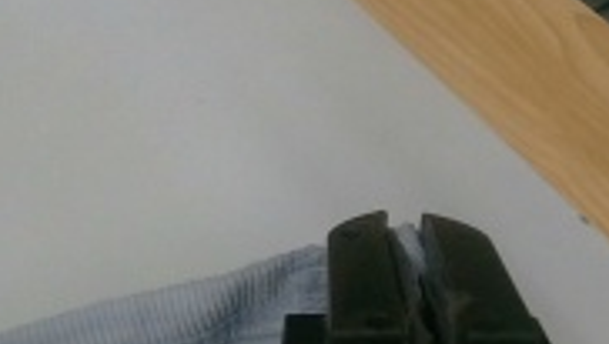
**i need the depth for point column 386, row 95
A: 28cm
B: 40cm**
A

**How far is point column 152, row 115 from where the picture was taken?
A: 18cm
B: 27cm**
B

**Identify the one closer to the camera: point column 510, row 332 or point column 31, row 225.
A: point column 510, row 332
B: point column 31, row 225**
A

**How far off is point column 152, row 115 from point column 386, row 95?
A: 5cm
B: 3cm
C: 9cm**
C

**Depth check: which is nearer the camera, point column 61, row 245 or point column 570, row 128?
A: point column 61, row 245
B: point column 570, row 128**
A

